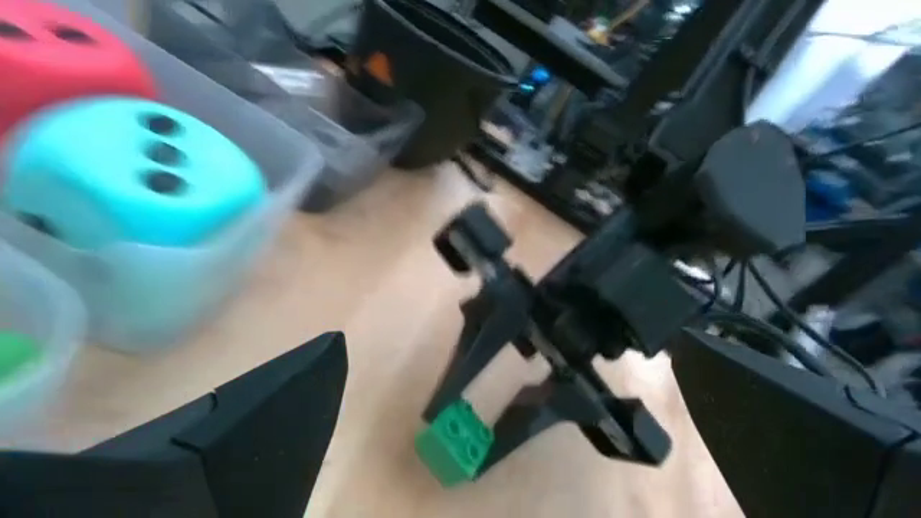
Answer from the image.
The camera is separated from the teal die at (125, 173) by 7.5 in.
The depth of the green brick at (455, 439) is 9.3 in.
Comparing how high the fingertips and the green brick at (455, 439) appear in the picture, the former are higher.
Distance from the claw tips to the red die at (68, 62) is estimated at 10.1 in.
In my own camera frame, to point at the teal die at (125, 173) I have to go up.
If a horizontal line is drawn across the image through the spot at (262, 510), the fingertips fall above it.
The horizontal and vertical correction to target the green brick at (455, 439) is 0.6 in to the left and 4.3 in down.
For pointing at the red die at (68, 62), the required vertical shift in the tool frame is up.
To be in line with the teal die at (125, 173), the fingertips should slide 5.9 in to the left.
